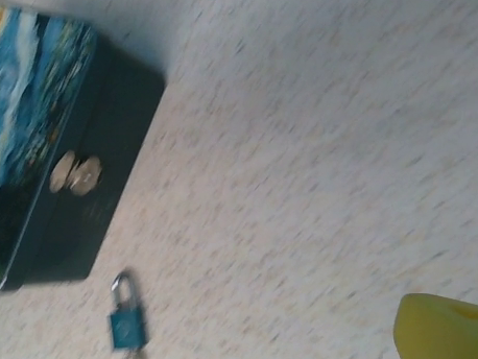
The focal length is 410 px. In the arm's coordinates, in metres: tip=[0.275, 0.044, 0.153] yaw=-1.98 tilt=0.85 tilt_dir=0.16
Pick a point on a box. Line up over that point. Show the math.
Box: pixel (51, 110)
Going straight down, the gripper lands at: (335, 282)
Gap right in the picture ≈ -0.135 m
Gap up in the picture ≈ 0.098 m
Picture right, in the arm's axes = (cos(yaw), sin(yaw)) = (cos(-1.98), sin(-1.98)) = (-0.398, -0.917)
Picture up, in the arm's axes = (-sin(yaw), cos(yaw)) = (0.917, -0.398)
Move = gap right · picture right + gap up · picture up = -0.135 · (-0.398, -0.917) + 0.098 · (0.917, -0.398) = (0.144, 0.085) m
Target = tip + move = (0.275, 0.044) + (0.144, 0.085) = (0.419, 0.129) m
Distance to move = √(0.144² + 0.085²) = 0.167 m
Lined up to begin with (within 0.02 m)? 0.167 ≥ 0.02, so no
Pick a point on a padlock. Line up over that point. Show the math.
Padlock: pixel (127, 326)
Going straight down, the gripper lands at: (335, 282)
Gap right in the picture ≈ -0.133 m
Gap up in the picture ≈ -0.030 m
Picture right, in the arm's axes = (cos(yaw), sin(yaw)) = (cos(-1.98), sin(-1.98)) = (-0.398, -0.917)
Picture up, in the arm's axes = (-sin(yaw), cos(yaw)) = (0.917, -0.398)
Move = gap right · picture right + gap up · picture up = -0.133 · (-0.398, -0.917) + (-0.030) · (0.917, -0.398) = (0.025, 0.134) m
Target = tip + move = (0.275, 0.044) + (0.025, 0.134) = (0.300, 0.178) m
Distance to move = √(0.025² + 0.134²) = 0.136 m
Lined up to begin with (within 0.02 m)? 0.136 ≥ 0.02, so no
